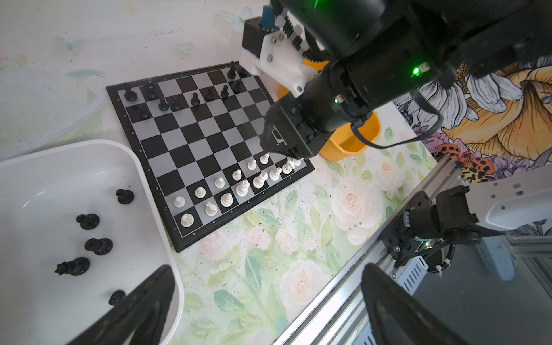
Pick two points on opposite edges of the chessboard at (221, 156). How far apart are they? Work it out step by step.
Actual size ≈ 28.1 cm
Opposite edges: (185, 71), (245, 211)
Size in the image = √((245 - 185)² + (211 - 71)²) = 152 px
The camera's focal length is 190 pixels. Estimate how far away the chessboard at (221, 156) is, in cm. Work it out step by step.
Depth = focal length × actual size / size in the image = 190 × 28.1 / 152 = 35.1 cm
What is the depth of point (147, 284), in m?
0.08
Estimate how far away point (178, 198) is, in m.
0.28
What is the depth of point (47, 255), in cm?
24.3
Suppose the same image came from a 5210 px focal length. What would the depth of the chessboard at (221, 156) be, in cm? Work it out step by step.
Depth = focal length × actual size / size in the image = 5210 × 28.1 / 152 = 963.2 cm
